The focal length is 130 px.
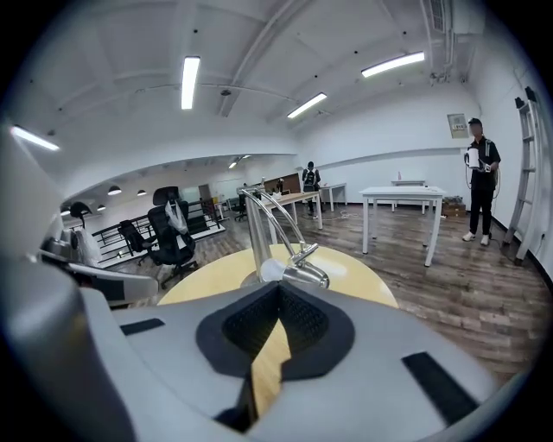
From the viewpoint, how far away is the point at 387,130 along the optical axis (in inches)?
93.08

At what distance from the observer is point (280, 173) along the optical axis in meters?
6.20

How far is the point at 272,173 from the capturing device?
6.21m

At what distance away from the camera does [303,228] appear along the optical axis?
2752 mm

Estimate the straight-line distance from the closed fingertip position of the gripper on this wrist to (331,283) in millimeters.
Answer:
248

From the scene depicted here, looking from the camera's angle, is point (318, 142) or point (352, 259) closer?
point (352, 259)

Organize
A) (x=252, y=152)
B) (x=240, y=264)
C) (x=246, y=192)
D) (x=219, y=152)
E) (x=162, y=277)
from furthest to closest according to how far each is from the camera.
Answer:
(x=252, y=152)
(x=219, y=152)
(x=162, y=277)
(x=240, y=264)
(x=246, y=192)

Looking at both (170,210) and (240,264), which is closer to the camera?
(240,264)

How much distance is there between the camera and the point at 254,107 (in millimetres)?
3177

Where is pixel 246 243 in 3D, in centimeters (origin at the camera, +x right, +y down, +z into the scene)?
(-60.4, 50.9, 247.4)

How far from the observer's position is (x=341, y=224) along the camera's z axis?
8.434 feet

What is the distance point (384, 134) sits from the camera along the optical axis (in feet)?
8.06

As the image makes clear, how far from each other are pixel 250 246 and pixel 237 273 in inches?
77.93

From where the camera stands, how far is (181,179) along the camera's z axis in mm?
4598

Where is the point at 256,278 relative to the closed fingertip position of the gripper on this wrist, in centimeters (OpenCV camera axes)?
(-4.8, 10.2, 20.7)

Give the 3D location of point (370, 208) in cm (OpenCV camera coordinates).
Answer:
(257.5, -25.8, 320.0)

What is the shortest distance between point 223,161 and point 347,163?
510.1 centimetres

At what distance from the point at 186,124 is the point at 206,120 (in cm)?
59.8

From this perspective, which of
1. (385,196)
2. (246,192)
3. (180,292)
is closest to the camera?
(246,192)

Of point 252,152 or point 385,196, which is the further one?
point 252,152

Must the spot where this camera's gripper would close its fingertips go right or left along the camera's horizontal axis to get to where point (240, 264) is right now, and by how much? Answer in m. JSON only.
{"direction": "left", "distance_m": 0.130}

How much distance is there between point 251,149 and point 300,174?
2.38 metres

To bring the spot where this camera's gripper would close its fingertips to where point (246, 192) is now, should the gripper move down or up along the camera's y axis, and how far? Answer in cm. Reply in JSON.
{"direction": "up", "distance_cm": 10.1}

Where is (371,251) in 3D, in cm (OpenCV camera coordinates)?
(120.4, 43.9, 145.2)

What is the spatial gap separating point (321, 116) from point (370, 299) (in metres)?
5.17

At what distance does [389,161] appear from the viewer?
263.3 centimetres

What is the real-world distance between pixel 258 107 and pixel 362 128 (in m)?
3.06
